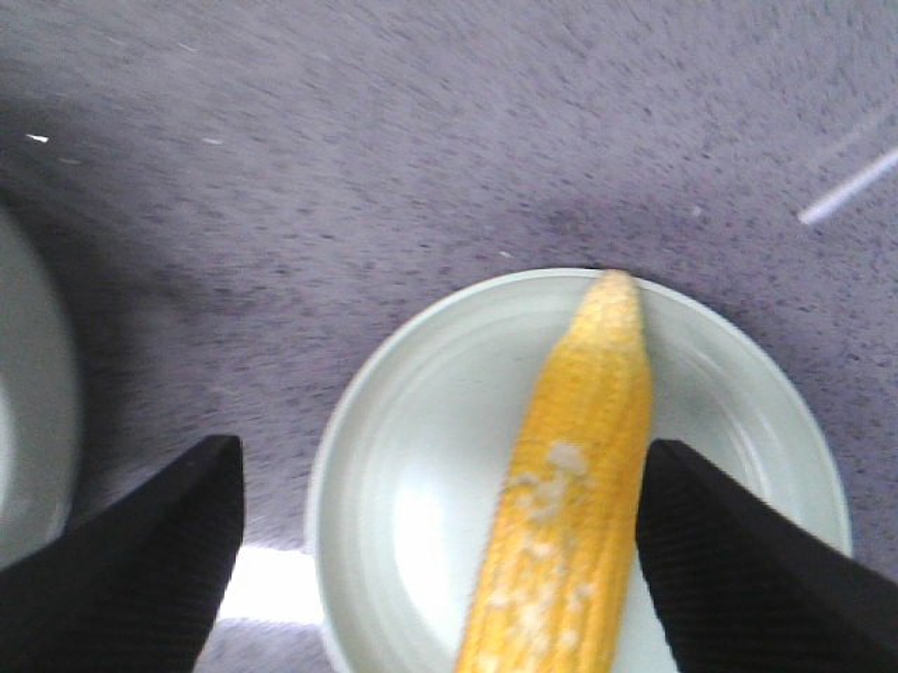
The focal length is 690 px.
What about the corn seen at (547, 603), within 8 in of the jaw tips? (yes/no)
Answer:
yes
